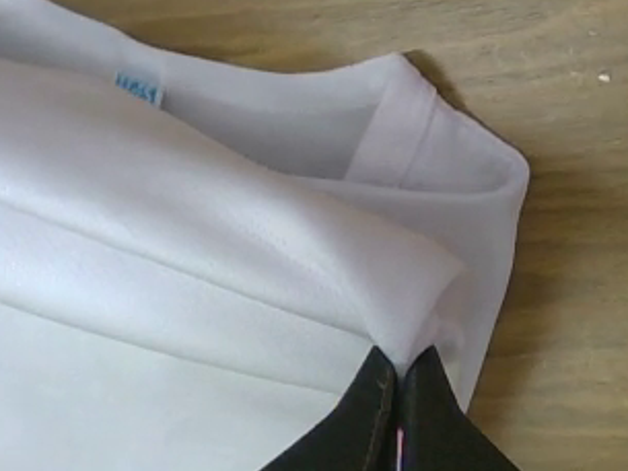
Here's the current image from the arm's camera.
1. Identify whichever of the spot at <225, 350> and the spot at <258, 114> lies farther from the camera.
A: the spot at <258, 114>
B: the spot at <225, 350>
A
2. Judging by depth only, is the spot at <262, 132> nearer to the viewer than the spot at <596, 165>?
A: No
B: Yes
A
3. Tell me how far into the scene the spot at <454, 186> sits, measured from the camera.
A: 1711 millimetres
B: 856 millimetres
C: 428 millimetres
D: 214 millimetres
D
